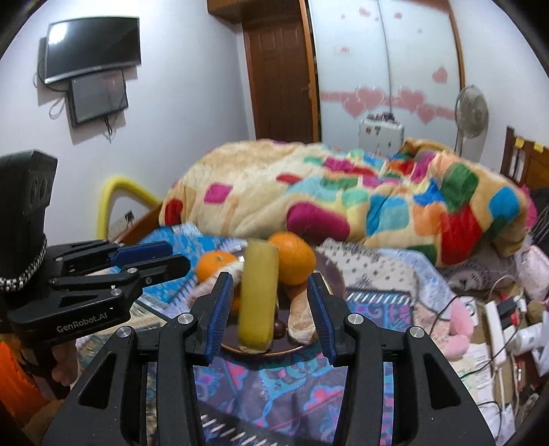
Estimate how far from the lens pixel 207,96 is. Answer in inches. about 69.9 inches
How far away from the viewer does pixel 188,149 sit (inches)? about 66.8 inches
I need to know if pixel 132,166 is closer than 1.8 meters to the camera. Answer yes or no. yes
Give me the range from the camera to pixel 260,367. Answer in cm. about 18.4 centimeters
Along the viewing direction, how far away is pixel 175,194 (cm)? about 75.0 centimeters
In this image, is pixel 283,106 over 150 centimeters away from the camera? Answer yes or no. yes
